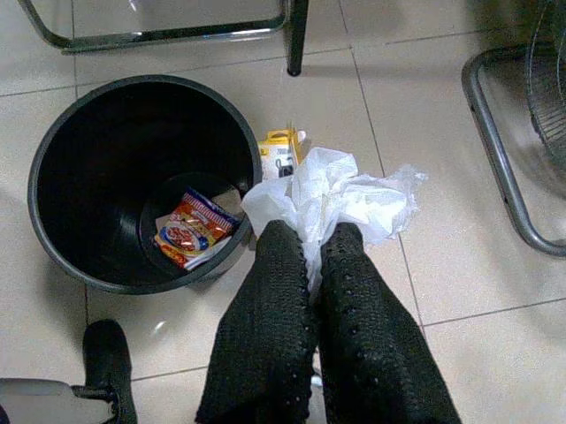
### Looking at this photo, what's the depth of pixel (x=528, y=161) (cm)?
Approximately 73.0 centimetres

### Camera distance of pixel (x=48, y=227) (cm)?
Approximately 40.3 centimetres

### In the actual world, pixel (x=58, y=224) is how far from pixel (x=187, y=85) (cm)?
Approximately 22.7 centimetres

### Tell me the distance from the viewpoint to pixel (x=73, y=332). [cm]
Approximately 63.1 centimetres

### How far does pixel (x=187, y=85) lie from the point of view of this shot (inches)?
Approximately 17.0 inches

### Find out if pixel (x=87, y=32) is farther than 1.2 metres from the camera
No

